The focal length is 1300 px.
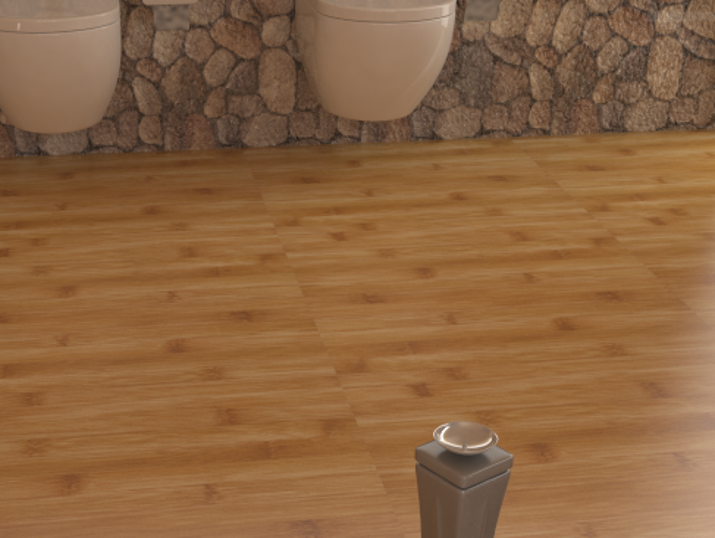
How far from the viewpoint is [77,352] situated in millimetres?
2635

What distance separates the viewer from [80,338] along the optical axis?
8.84ft

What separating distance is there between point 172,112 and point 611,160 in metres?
1.30

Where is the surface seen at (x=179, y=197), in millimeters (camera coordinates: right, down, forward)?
(-483, -193, 3526)

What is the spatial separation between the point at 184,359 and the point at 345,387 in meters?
0.34

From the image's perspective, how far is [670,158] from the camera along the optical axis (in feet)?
13.0

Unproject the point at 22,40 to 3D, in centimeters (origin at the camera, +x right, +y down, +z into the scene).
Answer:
(-82, -56, 318)

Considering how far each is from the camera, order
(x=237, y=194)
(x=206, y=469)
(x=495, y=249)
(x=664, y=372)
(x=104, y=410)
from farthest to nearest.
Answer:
(x=237, y=194) → (x=495, y=249) → (x=664, y=372) → (x=104, y=410) → (x=206, y=469)

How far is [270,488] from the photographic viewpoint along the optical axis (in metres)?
2.18

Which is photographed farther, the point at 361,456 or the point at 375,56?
the point at 375,56

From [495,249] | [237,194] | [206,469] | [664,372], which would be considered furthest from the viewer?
[237,194]

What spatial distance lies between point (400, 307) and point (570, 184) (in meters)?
1.01

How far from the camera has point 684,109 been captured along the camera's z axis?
4.18 meters

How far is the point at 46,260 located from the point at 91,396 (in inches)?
28.2

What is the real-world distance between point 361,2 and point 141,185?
0.78 m

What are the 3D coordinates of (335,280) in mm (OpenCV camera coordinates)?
(-52, 26, 3032)

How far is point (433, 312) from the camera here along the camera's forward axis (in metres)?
2.88

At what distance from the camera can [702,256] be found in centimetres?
324

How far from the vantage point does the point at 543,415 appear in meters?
2.46

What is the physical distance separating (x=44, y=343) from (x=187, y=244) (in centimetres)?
63

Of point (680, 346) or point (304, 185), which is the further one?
point (304, 185)

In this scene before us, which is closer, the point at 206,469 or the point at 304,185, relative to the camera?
the point at 206,469

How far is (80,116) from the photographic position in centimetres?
342
